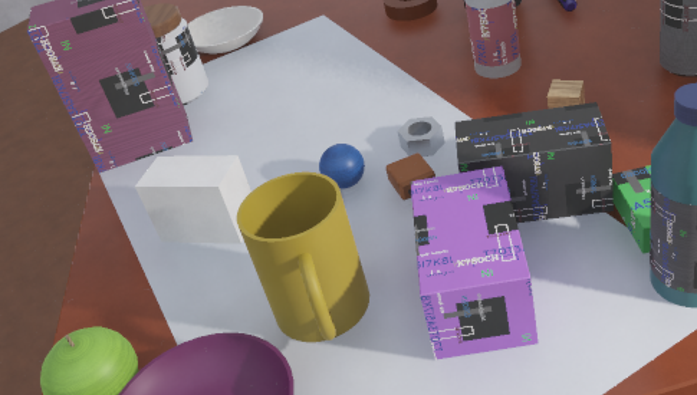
distance from camera to the ball seen at x=342, y=164 (meters)? Answer in a sentence.
The estimated depth of the ball seen at x=342, y=164 from the camera is 0.705 m.
Pick the nearer of the bottle seen at x=696, y=201 and pixel x=426, y=145. Answer in a sentence.
When the bottle seen at x=696, y=201 and pixel x=426, y=145 are compared by distance to the camera, the closer is the bottle seen at x=696, y=201.
Say whether pixel x=130, y=316 sits closer to the lens than pixel x=302, y=134 does. Yes or no?
Yes
Need depth of the box seen at x=109, y=73 from the camera. Report lengths in meters. Answer in a sentence.
The distance from the camera to the box seen at x=109, y=73 comes out to 0.792 m.
Pixel x=670, y=59 or pixel x=78, y=203: which one is farther away from the camera? Answer in a sentence.
From the camera's viewpoint, the farther of pixel x=670, y=59 and pixel x=78, y=203 is pixel x=78, y=203.
Guess how far pixel x=414, y=12 is from the lens. Report lengths in meters. Answer in a sentence.
Pixel x=414, y=12 appears at a camera distance of 0.974 m.
Checking: how far is pixel x=420, y=175 from my camera right now (meters)? Answer in a sentence.
Pixel x=420, y=175 has a depth from the camera of 0.691 m.
